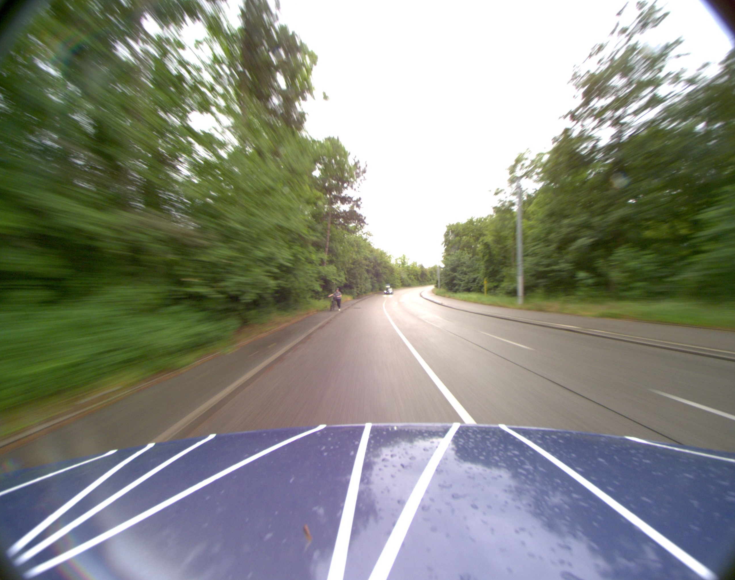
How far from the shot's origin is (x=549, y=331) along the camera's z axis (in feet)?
31.5

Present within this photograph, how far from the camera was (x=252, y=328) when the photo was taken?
9.56 m

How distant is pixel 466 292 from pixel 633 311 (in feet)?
83.5

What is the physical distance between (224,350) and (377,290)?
57797mm

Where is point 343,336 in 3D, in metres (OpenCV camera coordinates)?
(-0.85, 1.70, 9.48)

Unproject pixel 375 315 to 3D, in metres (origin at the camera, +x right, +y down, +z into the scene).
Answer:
(0.55, 1.70, 17.62)

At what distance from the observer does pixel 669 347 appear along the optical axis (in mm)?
6397

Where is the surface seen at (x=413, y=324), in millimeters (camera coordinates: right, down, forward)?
(2155, 1635, 12196)

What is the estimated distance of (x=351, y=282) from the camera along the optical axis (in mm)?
37887

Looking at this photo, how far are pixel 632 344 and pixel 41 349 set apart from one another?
11840mm

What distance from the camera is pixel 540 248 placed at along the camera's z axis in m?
19.5

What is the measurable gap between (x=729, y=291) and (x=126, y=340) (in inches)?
659

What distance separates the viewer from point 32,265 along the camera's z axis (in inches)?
205

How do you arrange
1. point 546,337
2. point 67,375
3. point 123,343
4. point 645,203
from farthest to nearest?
point 645,203 → point 546,337 → point 123,343 → point 67,375

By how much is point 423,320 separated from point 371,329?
3959 mm

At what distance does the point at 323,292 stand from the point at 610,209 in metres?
19.8

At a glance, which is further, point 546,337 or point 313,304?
point 313,304

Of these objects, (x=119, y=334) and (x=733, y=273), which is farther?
(x=733, y=273)

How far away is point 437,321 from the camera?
1319cm

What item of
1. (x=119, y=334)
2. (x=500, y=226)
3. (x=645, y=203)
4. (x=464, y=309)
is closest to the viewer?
(x=119, y=334)

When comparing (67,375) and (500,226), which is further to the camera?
(500,226)

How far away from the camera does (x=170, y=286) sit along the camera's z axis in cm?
644

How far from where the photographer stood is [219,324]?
7.93 metres
